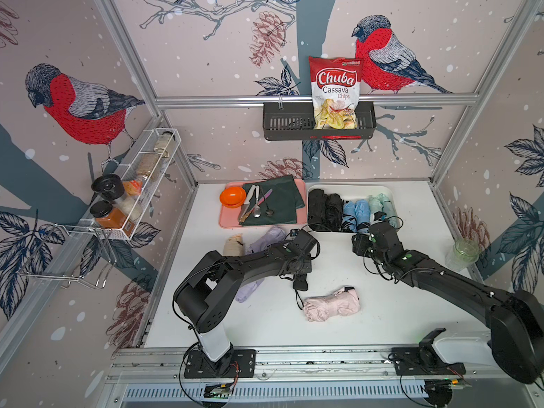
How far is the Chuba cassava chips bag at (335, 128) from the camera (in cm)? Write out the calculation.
Actual span: about 14.5 cm
Endpoints: (314, 129), (356, 128)
Apparent span = sqrt((356 - 314)^2 + (129 - 128)^2) = 42 px
Focal length: about 250 px
Depth = focal length * actual span / apparent span = 250 * 14.5 / 42 = 86.3 cm
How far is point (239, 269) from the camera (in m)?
0.51
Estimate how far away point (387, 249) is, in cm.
66.0
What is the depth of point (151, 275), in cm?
94.8
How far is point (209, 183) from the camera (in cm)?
125.2
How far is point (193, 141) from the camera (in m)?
1.11
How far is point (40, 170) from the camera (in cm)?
56.7
